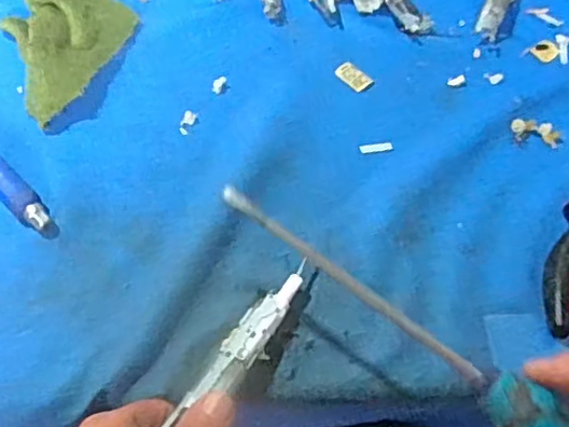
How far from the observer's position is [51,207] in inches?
15.80

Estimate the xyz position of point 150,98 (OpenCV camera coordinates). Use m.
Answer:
(-0.098, -0.083, 0.465)

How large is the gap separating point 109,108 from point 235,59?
10.7cm

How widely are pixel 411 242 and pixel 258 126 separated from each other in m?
0.130

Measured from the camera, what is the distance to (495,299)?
1.425ft

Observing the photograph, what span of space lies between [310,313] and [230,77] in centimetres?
19.4

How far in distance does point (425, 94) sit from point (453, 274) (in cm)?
14.9

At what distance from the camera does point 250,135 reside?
1.523 feet

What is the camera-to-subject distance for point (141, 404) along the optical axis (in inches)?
13.59

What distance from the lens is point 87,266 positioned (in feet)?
1.281

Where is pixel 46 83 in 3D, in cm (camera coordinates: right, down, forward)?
(-16.3, -9.0, 42.9)

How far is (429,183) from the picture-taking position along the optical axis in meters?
0.477

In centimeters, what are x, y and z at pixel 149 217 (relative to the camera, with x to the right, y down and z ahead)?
(-8.8, 0.2, 41.6)

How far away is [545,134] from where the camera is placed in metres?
0.514

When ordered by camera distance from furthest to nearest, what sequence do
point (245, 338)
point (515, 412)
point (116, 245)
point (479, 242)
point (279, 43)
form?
point (279, 43) > point (479, 242) > point (116, 245) > point (245, 338) > point (515, 412)

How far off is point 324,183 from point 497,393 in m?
0.192

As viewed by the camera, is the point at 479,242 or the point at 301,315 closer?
the point at 301,315

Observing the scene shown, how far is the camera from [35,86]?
429mm

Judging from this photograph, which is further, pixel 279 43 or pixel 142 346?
pixel 279 43

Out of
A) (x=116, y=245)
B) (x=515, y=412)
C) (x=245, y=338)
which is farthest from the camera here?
(x=116, y=245)

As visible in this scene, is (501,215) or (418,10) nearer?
(501,215)

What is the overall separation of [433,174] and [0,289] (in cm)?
30.2

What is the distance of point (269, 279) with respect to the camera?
40.5 centimetres
